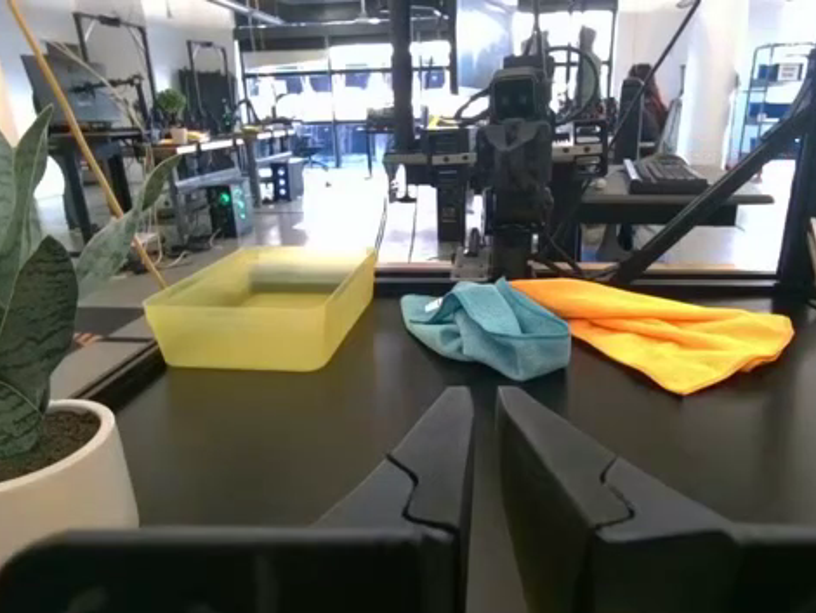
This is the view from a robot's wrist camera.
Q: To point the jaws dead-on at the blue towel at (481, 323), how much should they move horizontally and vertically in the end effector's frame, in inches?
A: Right 1.3 inches, then down 5.0 inches.
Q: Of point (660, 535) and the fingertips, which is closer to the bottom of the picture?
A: Point (660, 535).
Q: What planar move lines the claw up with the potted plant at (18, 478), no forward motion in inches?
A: Left 8.6 inches, then down 4.5 inches.
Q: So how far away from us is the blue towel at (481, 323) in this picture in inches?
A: Around 20.5 inches.
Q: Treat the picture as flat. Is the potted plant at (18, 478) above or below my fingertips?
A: Below.
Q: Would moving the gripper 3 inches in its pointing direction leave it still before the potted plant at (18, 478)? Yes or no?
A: Yes.
